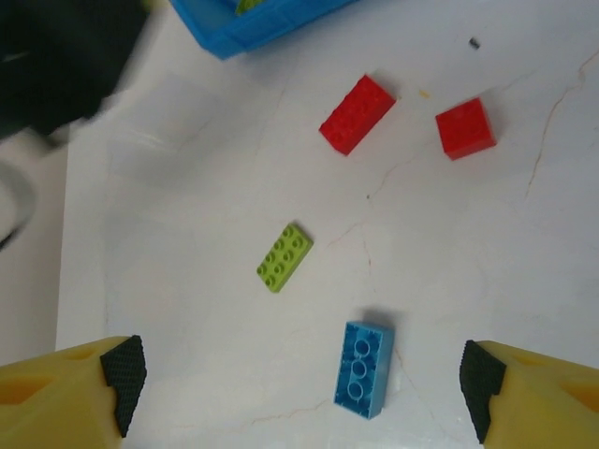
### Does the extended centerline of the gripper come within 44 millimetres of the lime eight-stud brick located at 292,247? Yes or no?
No

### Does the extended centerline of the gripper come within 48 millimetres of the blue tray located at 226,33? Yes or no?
No

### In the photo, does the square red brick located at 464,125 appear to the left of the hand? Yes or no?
No

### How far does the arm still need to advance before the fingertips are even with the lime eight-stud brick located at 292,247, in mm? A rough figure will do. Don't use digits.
Two hundred twenty-seven millimetres

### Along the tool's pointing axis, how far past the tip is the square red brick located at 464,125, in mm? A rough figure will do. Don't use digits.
One hundred ninety millimetres

